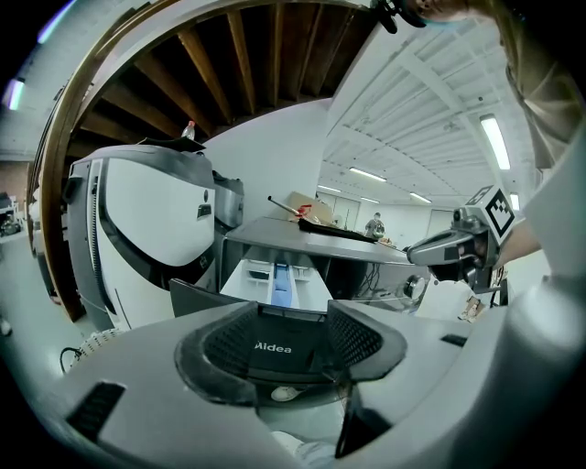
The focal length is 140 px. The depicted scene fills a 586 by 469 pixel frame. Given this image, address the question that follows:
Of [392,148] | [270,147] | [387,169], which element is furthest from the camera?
[387,169]

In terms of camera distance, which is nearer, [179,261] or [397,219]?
[179,261]

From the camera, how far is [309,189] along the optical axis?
169.7 cm

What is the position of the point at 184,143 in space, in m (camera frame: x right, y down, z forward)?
(-0.425, -0.359, 0.400)

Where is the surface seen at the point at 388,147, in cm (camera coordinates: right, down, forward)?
(189.4, -174.3, 215.0)

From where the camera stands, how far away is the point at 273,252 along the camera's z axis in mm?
254

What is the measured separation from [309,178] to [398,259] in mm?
1557

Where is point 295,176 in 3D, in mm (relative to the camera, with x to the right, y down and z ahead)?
(27, -709, 1601)

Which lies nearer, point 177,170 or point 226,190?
point 177,170

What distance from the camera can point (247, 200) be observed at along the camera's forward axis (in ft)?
5.111

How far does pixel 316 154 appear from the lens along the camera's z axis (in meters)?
1.589

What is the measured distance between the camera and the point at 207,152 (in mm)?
1317

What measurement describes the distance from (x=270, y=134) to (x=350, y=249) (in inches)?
65.20

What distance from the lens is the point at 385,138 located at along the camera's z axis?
195.4cm

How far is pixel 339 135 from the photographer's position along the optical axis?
7.425 feet

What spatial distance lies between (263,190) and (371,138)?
2.291 m

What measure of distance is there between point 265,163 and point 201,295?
1.656 meters

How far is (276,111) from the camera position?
1.307 metres

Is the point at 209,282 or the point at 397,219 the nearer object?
the point at 209,282

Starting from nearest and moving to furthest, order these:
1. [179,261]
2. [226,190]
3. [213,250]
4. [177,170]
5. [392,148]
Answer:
1. [177,170]
2. [179,261]
3. [213,250]
4. [226,190]
5. [392,148]

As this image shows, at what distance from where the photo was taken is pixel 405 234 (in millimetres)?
4443

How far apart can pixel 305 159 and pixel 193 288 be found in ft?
5.842

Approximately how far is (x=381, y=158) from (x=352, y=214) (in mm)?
2490
